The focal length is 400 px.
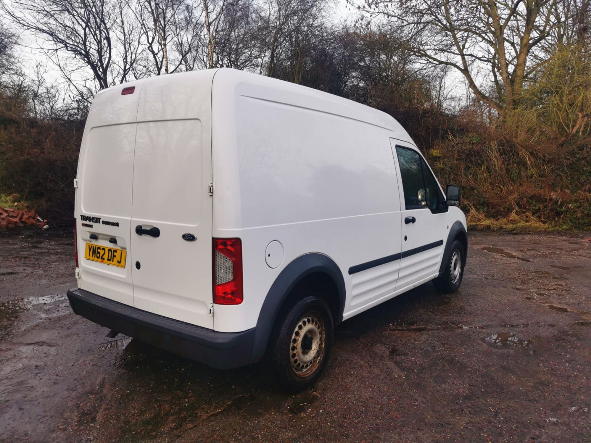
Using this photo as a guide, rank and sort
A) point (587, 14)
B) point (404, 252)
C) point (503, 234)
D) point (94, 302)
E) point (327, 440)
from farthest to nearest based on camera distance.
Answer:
point (587, 14), point (503, 234), point (404, 252), point (94, 302), point (327, 440)

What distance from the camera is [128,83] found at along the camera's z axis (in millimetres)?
2941

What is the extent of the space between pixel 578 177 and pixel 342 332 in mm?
11224

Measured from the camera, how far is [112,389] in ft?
9.53

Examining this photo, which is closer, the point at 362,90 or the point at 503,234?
the point at 503,234

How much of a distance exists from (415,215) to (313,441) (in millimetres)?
2541

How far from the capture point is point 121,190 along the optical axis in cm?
289

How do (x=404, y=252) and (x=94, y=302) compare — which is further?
(x=404, y=252)

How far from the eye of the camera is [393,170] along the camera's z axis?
387 centimetres

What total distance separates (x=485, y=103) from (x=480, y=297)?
13.2 m

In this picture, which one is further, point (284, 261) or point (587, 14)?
point (587, 14)

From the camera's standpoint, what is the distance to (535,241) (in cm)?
944

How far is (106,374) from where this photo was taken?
10.2ft

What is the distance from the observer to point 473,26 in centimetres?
1592

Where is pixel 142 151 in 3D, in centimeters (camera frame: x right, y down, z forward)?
(-107, -49, 277)

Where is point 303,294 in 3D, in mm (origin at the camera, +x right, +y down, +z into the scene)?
(58, 541, 2914)

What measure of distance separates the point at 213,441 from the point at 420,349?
2061 mm

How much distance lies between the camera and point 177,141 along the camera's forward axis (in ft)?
8.45

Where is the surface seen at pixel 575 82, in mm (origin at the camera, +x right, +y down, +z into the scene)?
(9068, -4496, 12828)

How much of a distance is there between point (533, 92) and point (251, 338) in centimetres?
1515

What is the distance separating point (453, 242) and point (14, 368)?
188 inches

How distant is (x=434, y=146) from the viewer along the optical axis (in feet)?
44.7

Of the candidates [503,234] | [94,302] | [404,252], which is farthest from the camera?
[503,234]
